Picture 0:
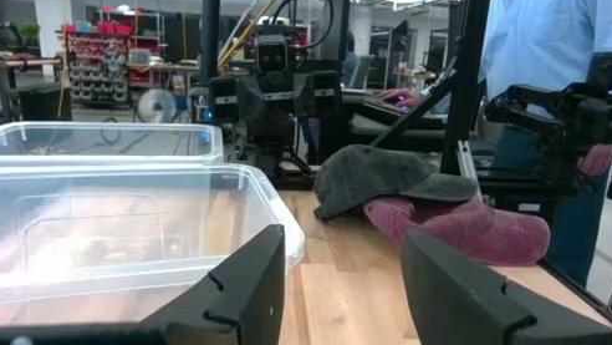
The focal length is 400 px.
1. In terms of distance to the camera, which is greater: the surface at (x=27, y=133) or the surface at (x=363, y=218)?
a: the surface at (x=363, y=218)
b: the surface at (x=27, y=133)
a
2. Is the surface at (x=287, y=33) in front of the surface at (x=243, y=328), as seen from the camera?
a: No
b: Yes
a
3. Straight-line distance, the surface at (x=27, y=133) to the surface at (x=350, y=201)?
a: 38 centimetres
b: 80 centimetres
a
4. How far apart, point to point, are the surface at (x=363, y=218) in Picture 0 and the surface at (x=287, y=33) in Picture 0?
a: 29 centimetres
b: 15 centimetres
a
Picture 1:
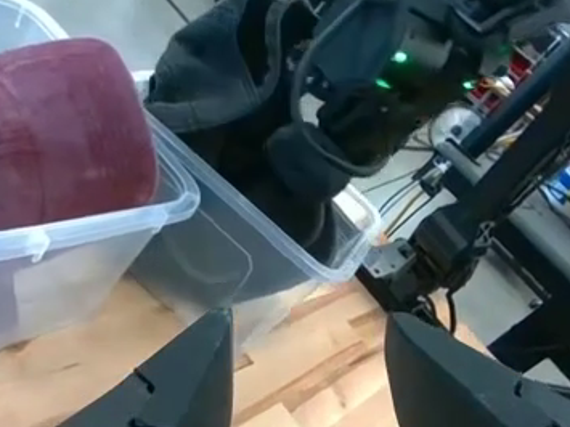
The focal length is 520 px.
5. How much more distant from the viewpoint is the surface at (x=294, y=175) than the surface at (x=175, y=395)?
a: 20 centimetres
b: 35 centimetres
b
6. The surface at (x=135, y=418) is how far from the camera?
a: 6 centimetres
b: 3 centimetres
a
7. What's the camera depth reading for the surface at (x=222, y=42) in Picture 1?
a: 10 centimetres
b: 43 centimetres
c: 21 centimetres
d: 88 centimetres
b
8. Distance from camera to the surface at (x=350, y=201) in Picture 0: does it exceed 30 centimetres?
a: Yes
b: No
a
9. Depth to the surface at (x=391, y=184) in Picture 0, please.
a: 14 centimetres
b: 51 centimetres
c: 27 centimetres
b
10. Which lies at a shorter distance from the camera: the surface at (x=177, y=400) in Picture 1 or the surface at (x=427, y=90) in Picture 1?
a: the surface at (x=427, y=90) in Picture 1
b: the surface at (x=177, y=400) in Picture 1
b
